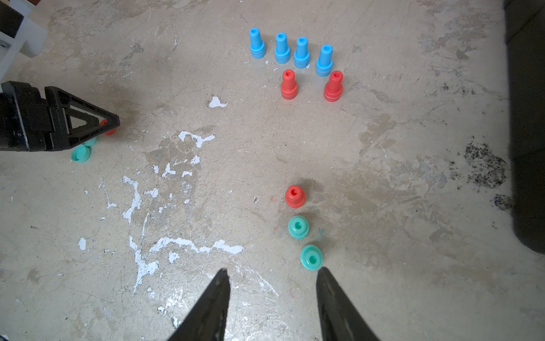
How far ahead of the fingertips, along the approach axis, is the red cap @ (296, 198)? Use a full sentence. Answer: To be level with the red cap @ (296, 198), the gripper must still advance 4.9 in.
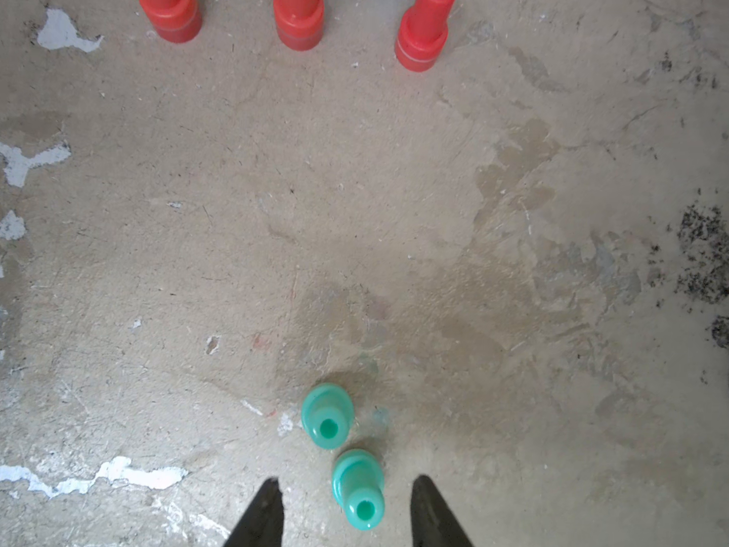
How far ahead of the fingertips, along the approach axis, is the red cap @ (423, 34)? Use a full sentence. Answer: To be level with the red cap @ (423, 34), the gripper must still advance 6.0 in.
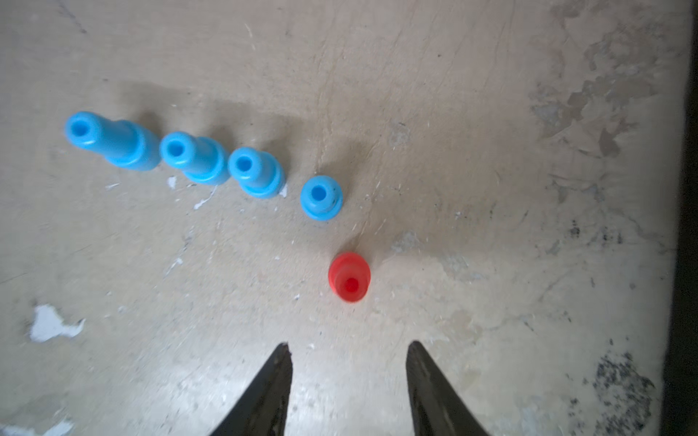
How far ahead of the fingertips, along the approach axis, is the red cap @ (350, 271)? Use a full sentence. Answer: To be level with the red cap @ (350, 271), the gripper must still advance 1.6 in.
